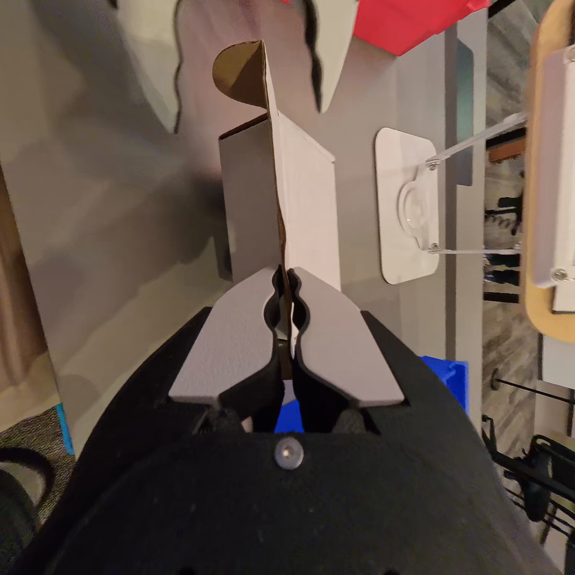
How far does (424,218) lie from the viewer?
39.9cm

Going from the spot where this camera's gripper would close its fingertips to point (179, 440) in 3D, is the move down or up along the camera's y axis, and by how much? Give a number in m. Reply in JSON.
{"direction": "down", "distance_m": 0.045}

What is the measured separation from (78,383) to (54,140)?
0.560 ft

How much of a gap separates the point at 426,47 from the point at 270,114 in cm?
48.0

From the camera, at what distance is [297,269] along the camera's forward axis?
0.119 metres

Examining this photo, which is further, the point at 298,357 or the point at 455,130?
the point at 455,130

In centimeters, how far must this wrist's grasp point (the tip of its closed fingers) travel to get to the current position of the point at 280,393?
17.7

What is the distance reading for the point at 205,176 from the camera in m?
0.217

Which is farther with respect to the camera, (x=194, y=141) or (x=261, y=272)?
(x=194, y=141)

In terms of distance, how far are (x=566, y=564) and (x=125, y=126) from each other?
2749 millimetres

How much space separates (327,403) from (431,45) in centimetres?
59.0

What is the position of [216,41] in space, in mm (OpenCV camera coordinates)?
(-63, -220, 216)

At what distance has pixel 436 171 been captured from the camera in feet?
1.391

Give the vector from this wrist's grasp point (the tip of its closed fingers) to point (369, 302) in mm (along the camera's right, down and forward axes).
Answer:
(120, 32, 210)

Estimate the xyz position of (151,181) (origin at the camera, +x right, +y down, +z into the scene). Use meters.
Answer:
(-0.110, -0.085, 0.195)

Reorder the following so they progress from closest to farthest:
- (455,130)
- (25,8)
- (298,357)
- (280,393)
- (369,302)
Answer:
1. (298,357)
2. (25,8)
3. (280,393)
4. (369,302)
5. (455,130)

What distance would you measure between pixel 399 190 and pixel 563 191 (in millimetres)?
181

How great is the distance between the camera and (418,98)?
389 mm

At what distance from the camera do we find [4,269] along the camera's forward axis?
0.166m

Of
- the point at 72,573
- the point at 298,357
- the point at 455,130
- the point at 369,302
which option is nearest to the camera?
the point at 72,573

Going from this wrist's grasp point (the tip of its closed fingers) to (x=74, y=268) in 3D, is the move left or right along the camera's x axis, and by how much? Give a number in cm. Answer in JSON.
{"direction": "left", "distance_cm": 15.3}

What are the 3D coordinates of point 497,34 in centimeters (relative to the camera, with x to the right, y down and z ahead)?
(185.3, -223.0, 212.5)

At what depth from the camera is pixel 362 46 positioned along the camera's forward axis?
314 millimetres

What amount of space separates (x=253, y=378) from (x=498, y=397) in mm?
3886

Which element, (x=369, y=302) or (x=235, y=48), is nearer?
(x=235, y=48)

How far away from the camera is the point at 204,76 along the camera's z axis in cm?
21.1

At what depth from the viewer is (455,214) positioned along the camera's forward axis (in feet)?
1.581
